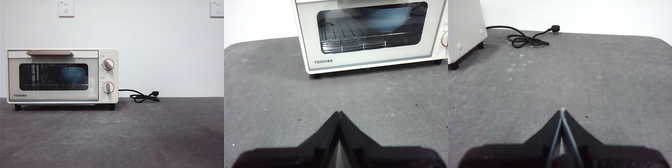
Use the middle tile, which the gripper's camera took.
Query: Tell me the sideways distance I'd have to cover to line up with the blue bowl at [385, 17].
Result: Probably 9.3 centimetres right.
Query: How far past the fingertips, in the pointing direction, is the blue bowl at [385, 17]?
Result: 24.1 centimetres.
